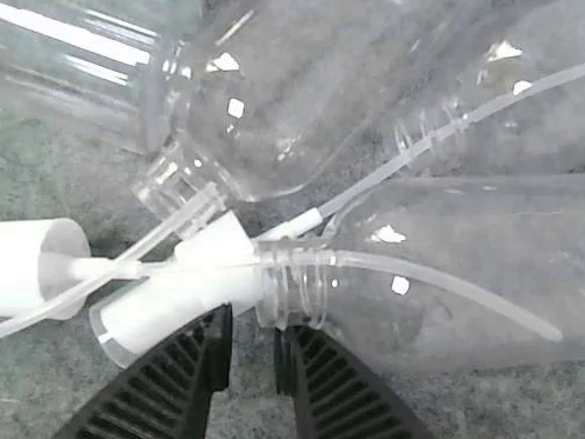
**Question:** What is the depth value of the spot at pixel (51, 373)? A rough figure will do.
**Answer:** 14cm.

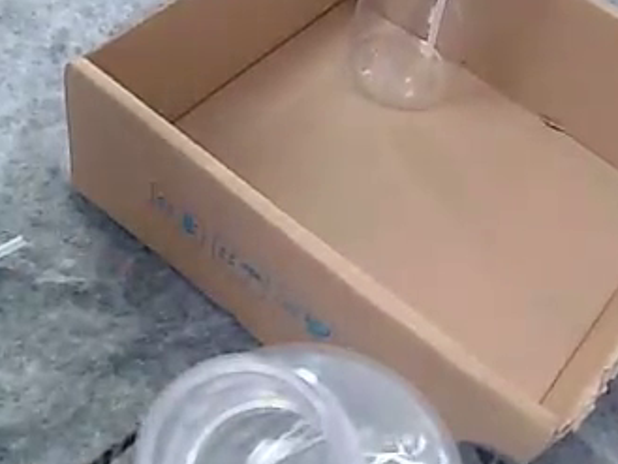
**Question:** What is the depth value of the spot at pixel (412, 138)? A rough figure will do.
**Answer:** 35cm.

